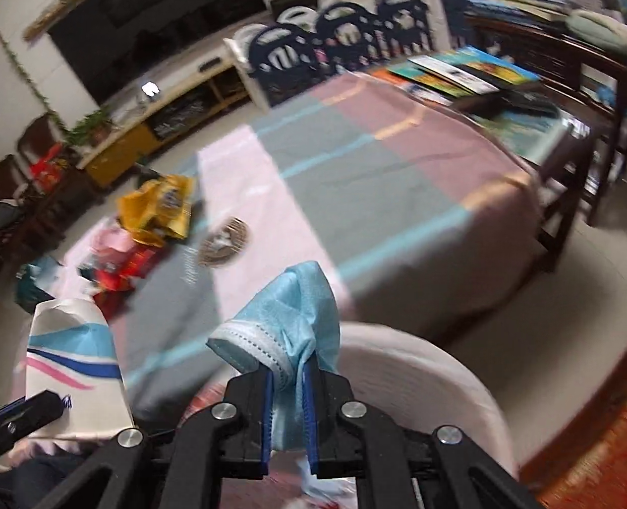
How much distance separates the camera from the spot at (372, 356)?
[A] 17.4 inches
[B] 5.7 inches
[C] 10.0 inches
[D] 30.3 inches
C
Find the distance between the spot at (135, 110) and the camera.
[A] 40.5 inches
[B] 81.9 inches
B
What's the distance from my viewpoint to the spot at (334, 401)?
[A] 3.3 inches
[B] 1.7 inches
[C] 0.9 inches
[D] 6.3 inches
A
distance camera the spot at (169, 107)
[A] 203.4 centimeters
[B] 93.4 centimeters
A
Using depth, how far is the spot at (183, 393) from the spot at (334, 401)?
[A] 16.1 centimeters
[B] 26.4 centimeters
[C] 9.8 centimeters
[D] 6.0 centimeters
B
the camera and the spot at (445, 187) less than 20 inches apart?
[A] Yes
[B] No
A
